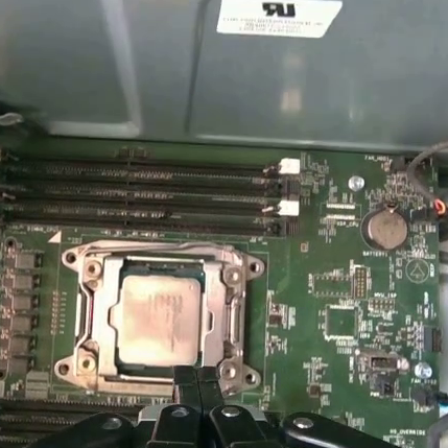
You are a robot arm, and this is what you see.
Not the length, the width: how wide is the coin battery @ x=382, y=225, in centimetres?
My estimate is 2.3 centimetres.

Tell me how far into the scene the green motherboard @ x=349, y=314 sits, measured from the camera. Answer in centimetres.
Looks like 21.0 centimetres.

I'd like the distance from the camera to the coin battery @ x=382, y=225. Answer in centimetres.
It's roughly 20.8 centimetres from the lens.

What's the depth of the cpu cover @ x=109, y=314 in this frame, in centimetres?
That's 20.4 centimetres.

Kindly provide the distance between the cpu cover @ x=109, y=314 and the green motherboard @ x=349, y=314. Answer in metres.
I get 0.122 metres.

